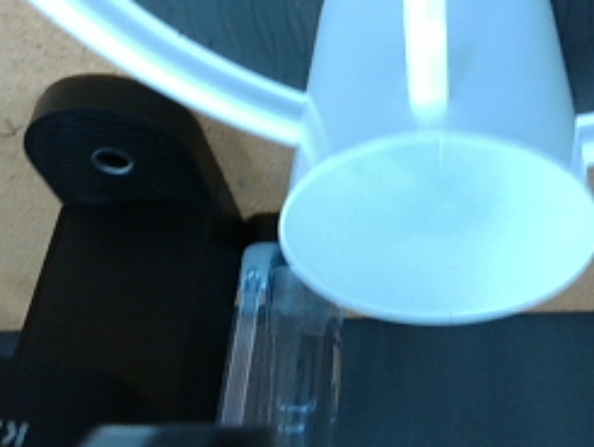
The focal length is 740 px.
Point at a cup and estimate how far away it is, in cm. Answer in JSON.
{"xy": [440, 206], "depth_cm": 21.3}
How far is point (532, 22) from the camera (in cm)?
17.7
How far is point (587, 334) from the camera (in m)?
0.768
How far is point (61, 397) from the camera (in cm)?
38.3
